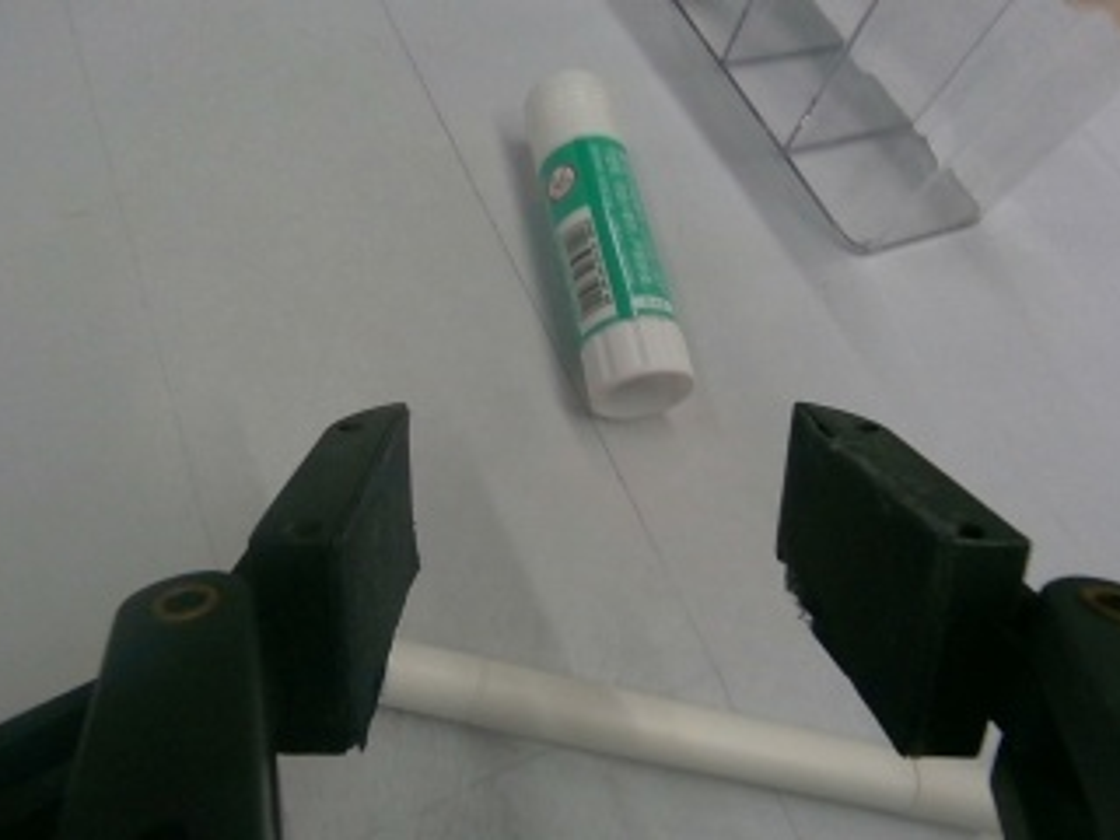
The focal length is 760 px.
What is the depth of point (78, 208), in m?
0.192
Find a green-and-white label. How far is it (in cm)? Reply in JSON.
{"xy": [610, 267], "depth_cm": 18.1}
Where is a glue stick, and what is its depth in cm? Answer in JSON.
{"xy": [631, 344], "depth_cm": 17.3}
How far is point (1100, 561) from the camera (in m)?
0.199
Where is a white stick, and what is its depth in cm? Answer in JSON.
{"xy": [467, 691], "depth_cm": 14.6}
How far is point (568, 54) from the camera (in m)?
0.251
